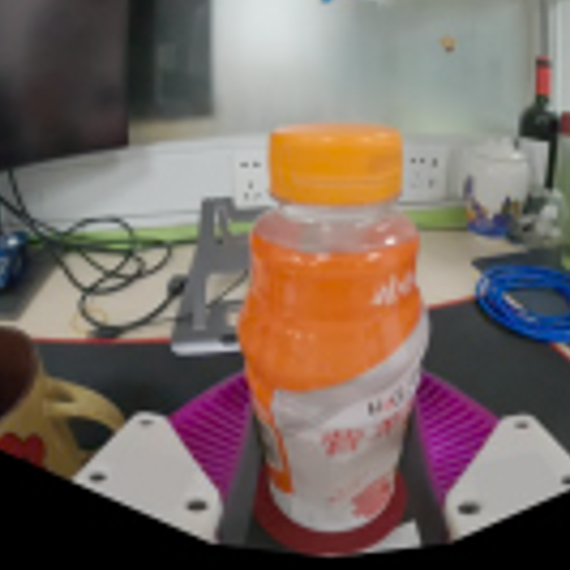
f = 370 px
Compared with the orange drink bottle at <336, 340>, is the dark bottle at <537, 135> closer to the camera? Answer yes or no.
No.
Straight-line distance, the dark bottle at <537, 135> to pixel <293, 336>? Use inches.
Around 22.7 inches, point to point.
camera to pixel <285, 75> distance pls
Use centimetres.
45.7 centimetres or so.
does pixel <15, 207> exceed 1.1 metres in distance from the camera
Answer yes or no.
No.
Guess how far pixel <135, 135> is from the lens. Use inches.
18.5 inches from the camera.
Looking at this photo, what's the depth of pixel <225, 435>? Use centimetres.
It's roughly 10.8 centimetres from the lens.
